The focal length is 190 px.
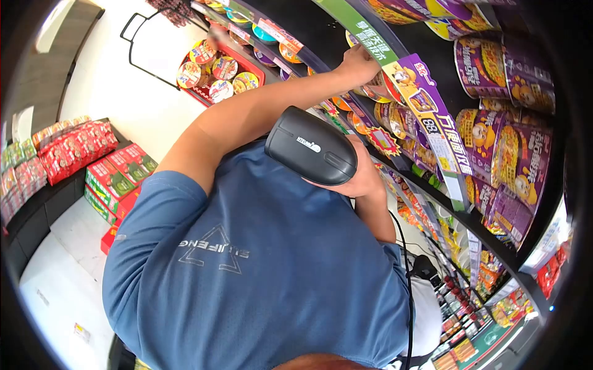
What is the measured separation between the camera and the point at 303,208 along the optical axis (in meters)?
0.264

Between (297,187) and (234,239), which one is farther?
(297,187)

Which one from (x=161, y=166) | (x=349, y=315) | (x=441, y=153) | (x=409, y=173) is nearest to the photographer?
(x=349, y=315)

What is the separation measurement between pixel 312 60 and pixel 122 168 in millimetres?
1198

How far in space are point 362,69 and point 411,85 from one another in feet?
0.299

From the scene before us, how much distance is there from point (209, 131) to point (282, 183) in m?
0.129

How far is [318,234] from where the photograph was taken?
9.24 inches

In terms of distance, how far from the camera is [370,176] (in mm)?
242

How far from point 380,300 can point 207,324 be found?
19.0 cm

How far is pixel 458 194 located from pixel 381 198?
0.240 metres

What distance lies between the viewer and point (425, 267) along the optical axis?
618mm

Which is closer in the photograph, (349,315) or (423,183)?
(349,315)

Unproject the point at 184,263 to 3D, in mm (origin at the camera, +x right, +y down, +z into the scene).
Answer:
(-89, 72, 132)

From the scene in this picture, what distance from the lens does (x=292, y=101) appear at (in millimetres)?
262

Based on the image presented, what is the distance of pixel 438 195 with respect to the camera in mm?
447

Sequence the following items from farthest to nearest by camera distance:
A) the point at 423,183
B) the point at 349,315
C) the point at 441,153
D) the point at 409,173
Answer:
the point at 409,173, the point at 423,183, the point at 441,153, the point at 349,315

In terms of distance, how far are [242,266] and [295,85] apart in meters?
0.248

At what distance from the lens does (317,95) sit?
0.888ft

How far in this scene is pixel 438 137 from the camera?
243 mm

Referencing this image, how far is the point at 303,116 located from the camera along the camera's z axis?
0.637 feet

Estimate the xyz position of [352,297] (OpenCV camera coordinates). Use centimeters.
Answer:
(6.8, 12.7, 16.9)

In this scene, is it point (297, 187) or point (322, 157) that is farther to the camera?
point (297, 187)

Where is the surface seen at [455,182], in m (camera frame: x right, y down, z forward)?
(0.355, 0.006, 0.291)
